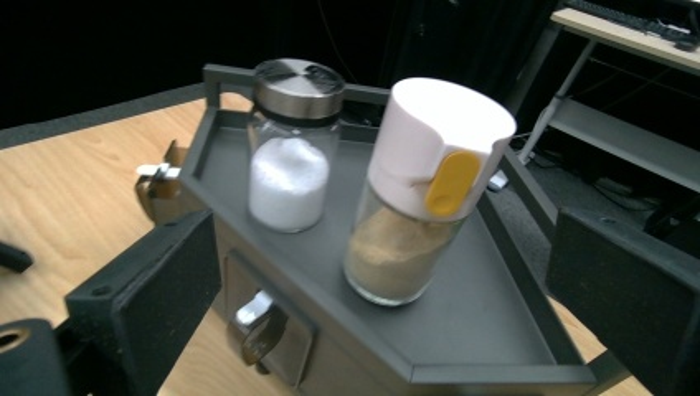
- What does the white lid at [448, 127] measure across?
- 52 millimetres
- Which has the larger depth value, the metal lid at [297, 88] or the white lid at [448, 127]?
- The metal lid
